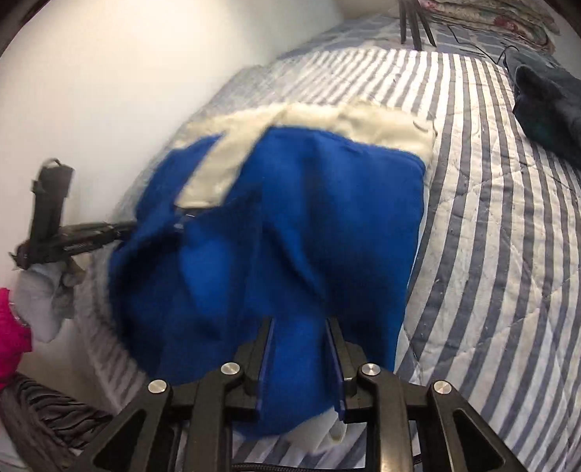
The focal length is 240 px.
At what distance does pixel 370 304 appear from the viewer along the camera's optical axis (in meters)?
0.12

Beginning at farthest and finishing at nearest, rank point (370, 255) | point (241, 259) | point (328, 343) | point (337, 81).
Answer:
point (337, 81)
point (241, 259)
point (370, 255)
point (328, 343)

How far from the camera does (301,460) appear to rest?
0.327ft

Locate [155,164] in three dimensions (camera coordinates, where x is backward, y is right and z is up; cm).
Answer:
(-41.9, -27.0, 15.1)

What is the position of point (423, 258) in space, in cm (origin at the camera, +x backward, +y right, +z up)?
(-13.9, 8.6, -1.3)

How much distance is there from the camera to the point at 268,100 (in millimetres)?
364

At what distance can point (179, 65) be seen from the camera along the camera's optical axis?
43.6cm

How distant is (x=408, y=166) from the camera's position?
0.14 m

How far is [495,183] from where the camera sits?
0.457ft

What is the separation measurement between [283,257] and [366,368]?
0.08 m

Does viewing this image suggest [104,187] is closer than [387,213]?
No

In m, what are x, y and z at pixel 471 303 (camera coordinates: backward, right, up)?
(-0.111, 0.109, -0.038)

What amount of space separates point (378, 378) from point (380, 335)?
0.05 metres

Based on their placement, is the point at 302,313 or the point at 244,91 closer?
the point at 302,313

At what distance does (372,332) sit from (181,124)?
1.981 feet

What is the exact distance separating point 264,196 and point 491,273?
15.8 cm

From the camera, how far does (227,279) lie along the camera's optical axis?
0.472 feet

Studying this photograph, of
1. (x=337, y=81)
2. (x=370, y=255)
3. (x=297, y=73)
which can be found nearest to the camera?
(x=370, y=255)

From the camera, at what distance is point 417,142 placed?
170mm

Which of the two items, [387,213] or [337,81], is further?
[337,81]

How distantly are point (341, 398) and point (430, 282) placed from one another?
100 mm

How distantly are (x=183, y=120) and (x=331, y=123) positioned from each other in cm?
47.1

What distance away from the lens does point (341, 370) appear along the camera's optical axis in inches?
2.82
